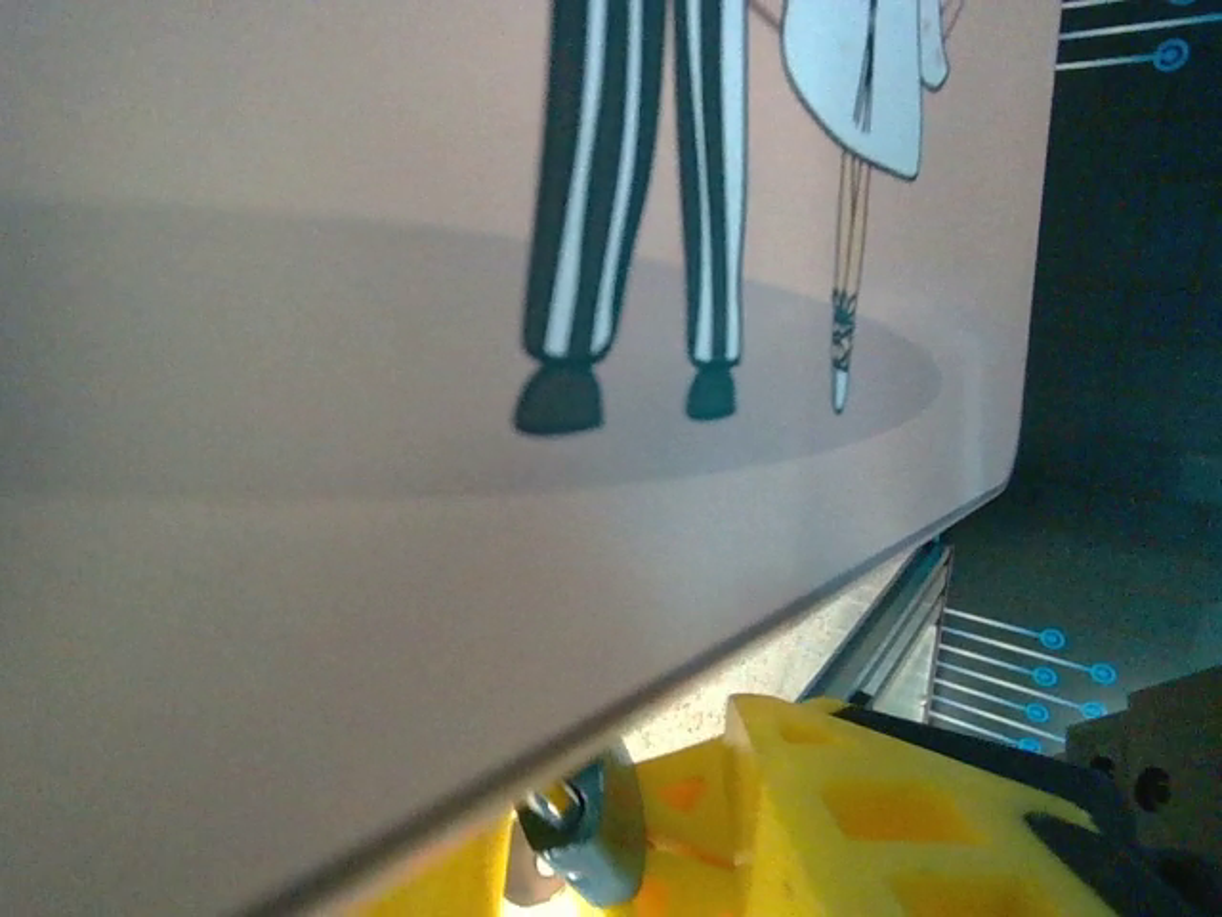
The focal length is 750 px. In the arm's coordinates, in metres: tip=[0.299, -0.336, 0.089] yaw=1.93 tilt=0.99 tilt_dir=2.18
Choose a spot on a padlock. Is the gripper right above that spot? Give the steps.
Padlock: pixel (583, 826)
Where the gripper would land: (621, 730)
Gap right in the picture ≈ -0.006 m
Gap up in the picture ≈ -0.011 m
Picture right, in the arm's axes = (cos(yaw), sin(yaw)) = (cos(1.93), sin(1.93)) = (-0.352, 0.936)
Picture up, in the arm's axes = (-sin(yaw), cos(yaw)) = (-0.936, -0.352)
Move = gap right * picture right + gap up * picture up = -0.006 * (-0.352, 0.936) + (-0.011) * (-0.936, -0.352) = (0.012, -0.002) m
Goal = tip + move = (0.299, -0.336) + (0.012, -0.002) = (0.311, -0.338) m
Length of the move = sqrt(0.012^2 + (-0.002)^2) = 0.012 m
Lined up (within 0.02 m)? 0.012 < 0.02, so yes
